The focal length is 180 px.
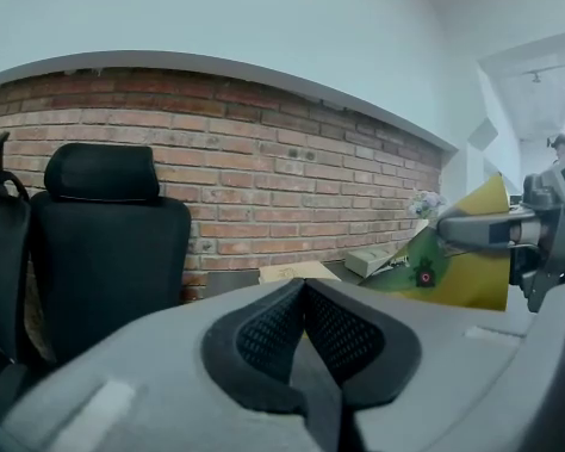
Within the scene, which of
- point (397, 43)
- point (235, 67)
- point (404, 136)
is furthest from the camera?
point (404, 136)

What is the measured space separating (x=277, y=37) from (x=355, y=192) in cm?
67.7

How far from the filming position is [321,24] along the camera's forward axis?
1.284ft

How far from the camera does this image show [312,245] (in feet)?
2.408

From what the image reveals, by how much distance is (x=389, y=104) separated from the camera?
21.67 inches

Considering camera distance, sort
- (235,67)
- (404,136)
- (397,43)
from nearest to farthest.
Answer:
(235,67) → (397,43) → (404,136)

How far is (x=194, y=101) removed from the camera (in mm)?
485

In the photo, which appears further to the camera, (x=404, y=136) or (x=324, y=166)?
(x=404, y=136)

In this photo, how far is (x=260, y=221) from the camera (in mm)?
647

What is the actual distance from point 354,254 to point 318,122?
551 mm

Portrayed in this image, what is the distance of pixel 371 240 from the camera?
2.740 feet

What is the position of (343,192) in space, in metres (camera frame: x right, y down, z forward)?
(0.262, -0.139, 0.729)

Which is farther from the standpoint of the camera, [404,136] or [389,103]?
[404,136]

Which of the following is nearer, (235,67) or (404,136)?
(235,67)

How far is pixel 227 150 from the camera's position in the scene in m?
0.559

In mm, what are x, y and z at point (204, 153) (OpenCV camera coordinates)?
(-262, -230, 540)

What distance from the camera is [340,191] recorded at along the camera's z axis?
72.2 cm

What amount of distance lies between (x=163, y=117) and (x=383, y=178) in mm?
960

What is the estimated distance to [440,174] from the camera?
965mm

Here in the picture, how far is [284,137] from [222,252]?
0.467 m

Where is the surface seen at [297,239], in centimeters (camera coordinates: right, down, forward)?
(5.8, 5.2, 70.6)

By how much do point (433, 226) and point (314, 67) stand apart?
1.915 ft

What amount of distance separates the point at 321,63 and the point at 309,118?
21.1 centimetres
